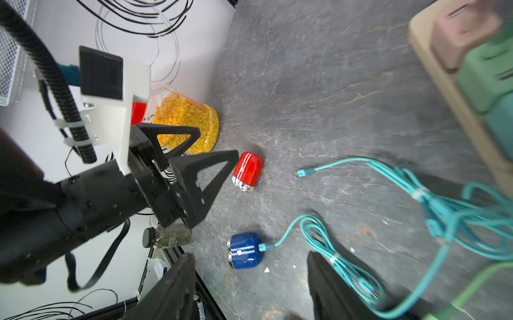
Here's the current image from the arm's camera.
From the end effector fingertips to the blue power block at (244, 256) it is 9.6 inches.
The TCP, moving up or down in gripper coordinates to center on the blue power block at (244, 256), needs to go 7.6 inches down.
